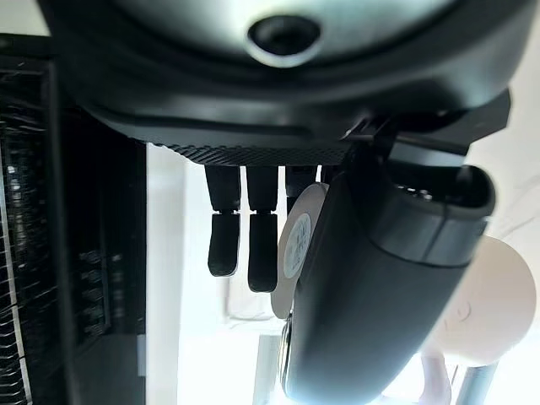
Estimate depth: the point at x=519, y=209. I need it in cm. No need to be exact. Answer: approximately 65 cm
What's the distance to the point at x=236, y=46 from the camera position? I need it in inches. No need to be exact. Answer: approximately 2 in
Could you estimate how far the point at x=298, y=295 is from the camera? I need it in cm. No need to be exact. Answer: approximately 8 cm
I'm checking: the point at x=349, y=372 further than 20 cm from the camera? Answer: no
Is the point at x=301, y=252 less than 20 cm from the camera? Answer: yes
